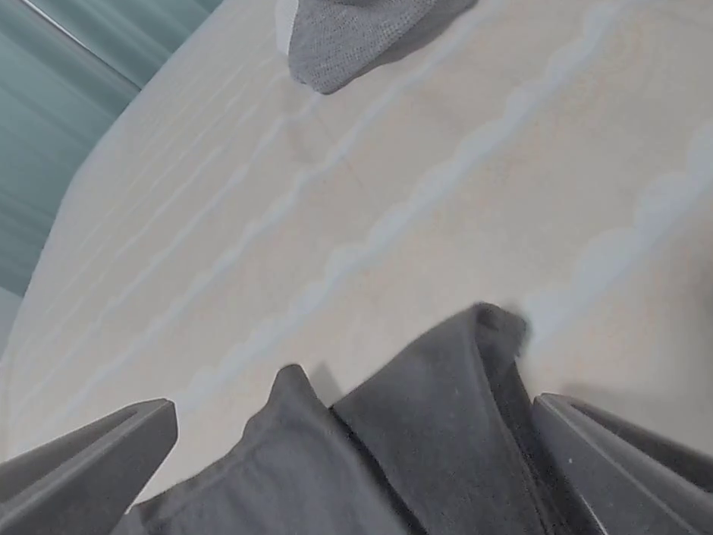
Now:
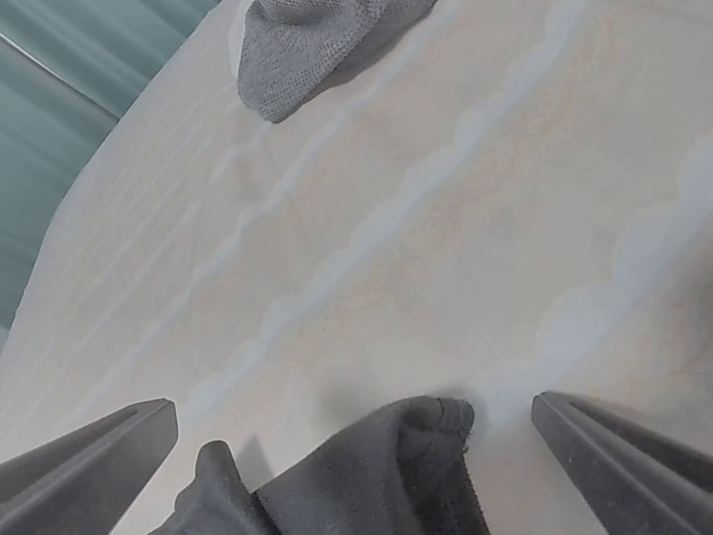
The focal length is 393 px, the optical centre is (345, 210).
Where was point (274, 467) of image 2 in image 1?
[345, 383]
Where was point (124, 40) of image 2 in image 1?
[146, 11]
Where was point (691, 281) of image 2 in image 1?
[694, 229]
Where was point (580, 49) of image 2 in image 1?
[611, 46]
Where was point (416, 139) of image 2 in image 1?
[468, 112]
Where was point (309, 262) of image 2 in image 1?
[370, 214]
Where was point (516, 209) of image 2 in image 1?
[556, 172]
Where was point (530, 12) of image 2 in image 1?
[569, 11]
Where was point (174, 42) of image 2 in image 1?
[197, 14]
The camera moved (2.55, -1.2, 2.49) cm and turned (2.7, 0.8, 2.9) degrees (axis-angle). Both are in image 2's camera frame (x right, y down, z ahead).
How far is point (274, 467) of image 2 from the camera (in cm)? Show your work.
In image 1: (345, 383)
Lens distortion: too large to triangulate
Estimated depth ≈ 12.4 cm
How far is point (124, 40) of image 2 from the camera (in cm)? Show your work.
In image 1: (146, 11)
Lens distortion: too large to triangulate
Estimated depth ≈ 125.2 cm
